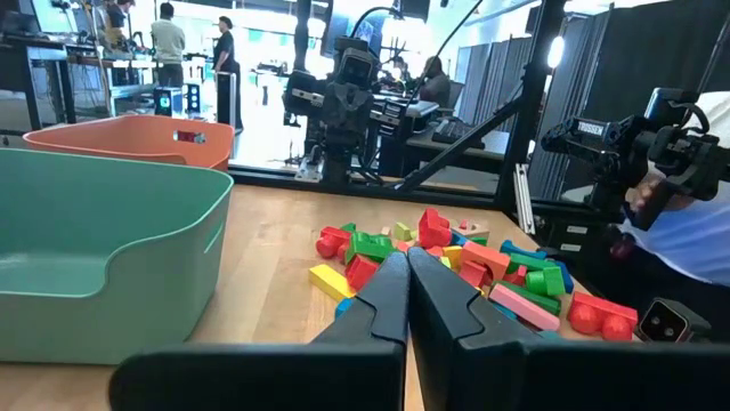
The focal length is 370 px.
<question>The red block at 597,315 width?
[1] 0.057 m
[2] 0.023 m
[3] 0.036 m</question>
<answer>[3]</answer>
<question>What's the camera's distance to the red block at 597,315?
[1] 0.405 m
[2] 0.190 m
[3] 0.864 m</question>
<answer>[1]</answer>
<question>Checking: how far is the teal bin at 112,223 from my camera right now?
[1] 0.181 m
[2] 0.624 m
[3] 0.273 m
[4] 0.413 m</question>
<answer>[4]</answer>
